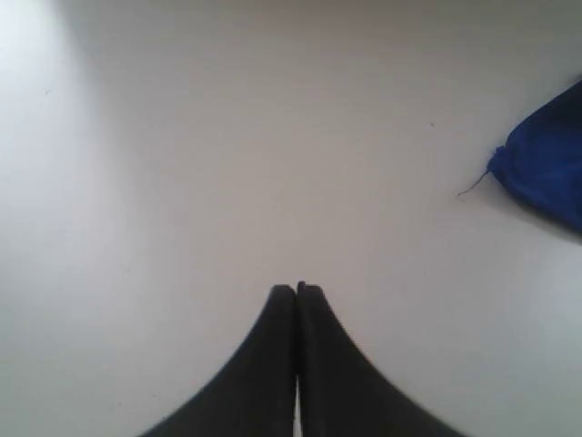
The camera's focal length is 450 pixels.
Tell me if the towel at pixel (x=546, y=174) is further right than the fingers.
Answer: yes
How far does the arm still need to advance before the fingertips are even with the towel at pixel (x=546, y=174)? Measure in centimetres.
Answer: 21.0
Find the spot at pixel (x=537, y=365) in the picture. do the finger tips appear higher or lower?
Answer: higher
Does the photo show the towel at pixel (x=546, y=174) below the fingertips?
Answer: no
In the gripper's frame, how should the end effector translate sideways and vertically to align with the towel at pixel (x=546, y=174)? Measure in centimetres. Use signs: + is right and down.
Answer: 18.3, 2.6
